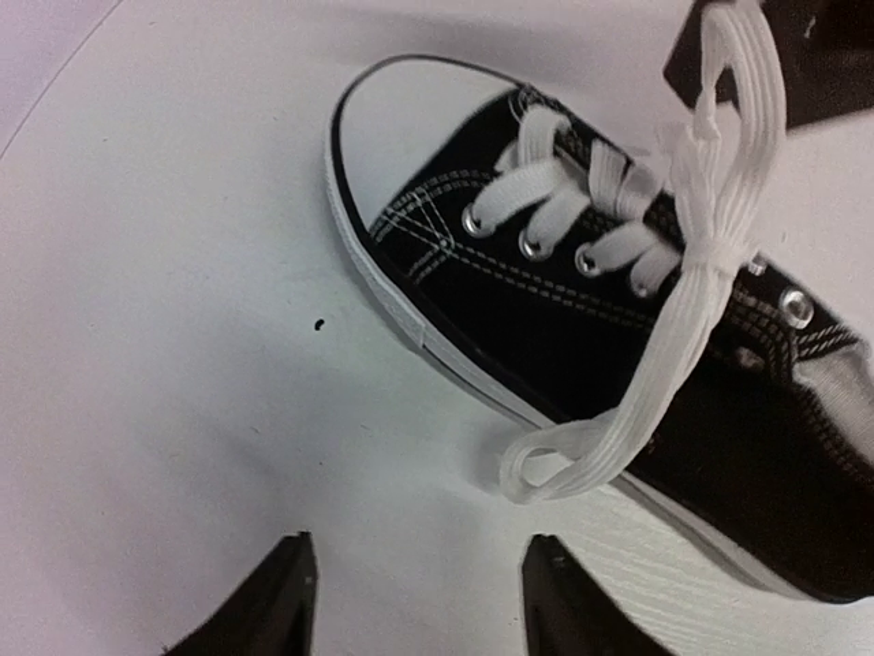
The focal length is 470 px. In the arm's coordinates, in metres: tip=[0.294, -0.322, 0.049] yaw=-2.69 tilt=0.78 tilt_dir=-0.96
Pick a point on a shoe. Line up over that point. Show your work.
Shoe: at (608, 306)
Spot straight below the gripper: (450, 528)
Gap right in the image ≈ 0.047 m
Gap up in the image ≈ 0.060 m
Image right, in the arm's axes = (cos(yaw), sin(yaw)) = (cos(-2.69), sin(-2.69)) = (-0.900, -0.436)
Image up, in the arm's axes = (-sin(yaw), cos(yaw)) = (0.436, -0.900)
Move = gap right * image right + gap up * image up = 0.047 * (-0.900, -0.436) + 0.060 * (0.436, -0.900) = (-0.016, -0.074) m
New position = tip + move = (0.294, -0.322) + (-0.016, -0.074) = (0.278, -0.396) m
Length of the move = sqrt((-0.016)^2 + (-0.074)^2) = 0.076 m
Lined up before the move (within 0.02 m)? 0.076 >= 0.02, so no
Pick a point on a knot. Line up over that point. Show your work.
Knot: at (724, 256)
Spot straight below the gripper: (450, 528)
Gap right in the image ≈ 0.067 m
Gap up in the image ≈ 0.059 m
Image right, in the arm's axes = (cos(yaw), sin(yaw)) = (cos(-2.69), sin(-2.69)) = (-0.900, -0.436)
Image up, in the arm's axes = (-sin(yaw), cos(yaw)) = (0.436, -0.900)
Move = gap right * image right + gap up * image up = 0.067 * (-0.900, -0.436) + 0.059 * (0.436, -0.900) = (-0.035, -0.082) m
New position = tip + move = (0.294, -0.322) + (-0.035, -0.082) = (0.259, -0.404) m
Length of the move = sqrt((-0.035)^2 + (-0.082)^2) = 0.089 m
Lined up before the move (within 0.02 m)? 0.089 >= 0.02, so no
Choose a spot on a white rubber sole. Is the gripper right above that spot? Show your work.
White rubber sole: at (744, 566)
Spot straight below the gripper: (450, 528)
Gap right in the image ≈ 0.091 m
Gap up in the image ≈ -0.017 m
Image right, in the arm's axes = (cos(yaw), sin(yaw)) = (cos(-2.69), sin(-2.69)) = (-0.900, -0.436)
Image up, in the arm's axes = (-sin(yaw), cos(yaw)) = (0.436, -0.900)
Move = gap right * image right + gap up * image up = 0.091 * (-0.900, -0.436) + (-0.017) * (0.436, -0.900) = (-0.089, -0.024) m
New position = tip + move = (0.294, -0.322) + (-0.089, -0.024) = (0.205, -0.346) m
Length of the move = sqrt((-0.089)^2 + (-0.024)^2) = 0.092 m
Lined up (within 0.02 m)? 0.092 >= 0.02, so no
